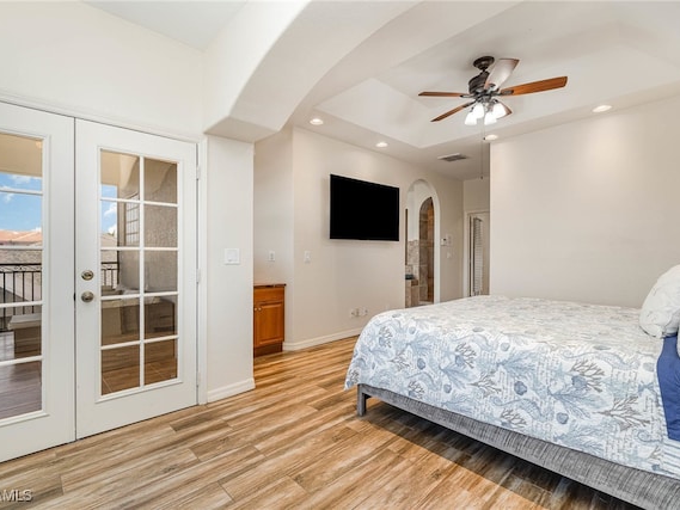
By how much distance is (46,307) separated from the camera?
2.00 metres

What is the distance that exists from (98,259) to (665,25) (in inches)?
172

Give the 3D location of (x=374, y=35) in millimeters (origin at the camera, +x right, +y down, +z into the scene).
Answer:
(231, -1479, 2303)

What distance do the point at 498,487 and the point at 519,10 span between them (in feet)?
10.2

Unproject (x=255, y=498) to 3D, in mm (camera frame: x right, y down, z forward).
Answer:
(-408, 1169, 1628)

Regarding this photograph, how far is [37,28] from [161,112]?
0.74m

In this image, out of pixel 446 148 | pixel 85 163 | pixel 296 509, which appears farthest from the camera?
pixel 446 148

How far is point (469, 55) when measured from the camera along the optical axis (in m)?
3.17

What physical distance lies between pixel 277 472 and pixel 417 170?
4967 millimetres

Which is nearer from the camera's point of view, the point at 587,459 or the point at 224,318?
the point at 587,459

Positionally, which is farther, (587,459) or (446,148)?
(446,148)

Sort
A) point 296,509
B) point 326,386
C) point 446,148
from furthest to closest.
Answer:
point 446,148
point 326,386
point 296,509

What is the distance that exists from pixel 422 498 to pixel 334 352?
2361 mm

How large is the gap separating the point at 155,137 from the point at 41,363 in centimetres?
161

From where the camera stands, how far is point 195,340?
2592 mm

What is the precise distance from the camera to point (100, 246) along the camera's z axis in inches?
86.5

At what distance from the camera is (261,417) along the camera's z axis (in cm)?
241

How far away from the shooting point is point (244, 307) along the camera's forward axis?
2.85 metres

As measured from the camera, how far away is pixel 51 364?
79.4 inches

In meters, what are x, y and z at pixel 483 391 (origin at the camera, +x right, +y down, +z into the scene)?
(0.77, 0.74, 1.87)

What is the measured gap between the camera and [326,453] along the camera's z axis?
2003 mm

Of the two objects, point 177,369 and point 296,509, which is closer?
point 296,509

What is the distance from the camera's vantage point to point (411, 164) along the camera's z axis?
5.60m
